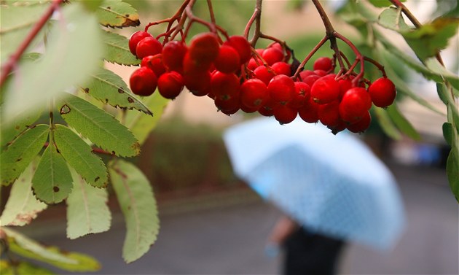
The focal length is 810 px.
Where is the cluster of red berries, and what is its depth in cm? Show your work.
Location: (253, 81)
Edges: (131, 50), (391, 103)
Span in the image = √((391 − 131)² + (103 − 50)²) = 265 px
Actual span ≈ 9.0 cm
Depth = focal length × actual span / span in the image = 810 × 9.0 / 265 = 27.5 cm
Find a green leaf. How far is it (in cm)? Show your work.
Location: (135, 208)
Edges: (125, 161), (143, 254)
Span in the image = √((143 − 125)² + (254 − 161)²) = 95 px
Actual span ≈ 3.9 cm
Depth = focal length × actual span / span in the image = 810 × 3.9 / 95 = 33.3 cm
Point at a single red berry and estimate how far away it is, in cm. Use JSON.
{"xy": [174, 55], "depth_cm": 25.6}
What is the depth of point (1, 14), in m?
0.238
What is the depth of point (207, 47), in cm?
24.6
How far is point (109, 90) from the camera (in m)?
0.279
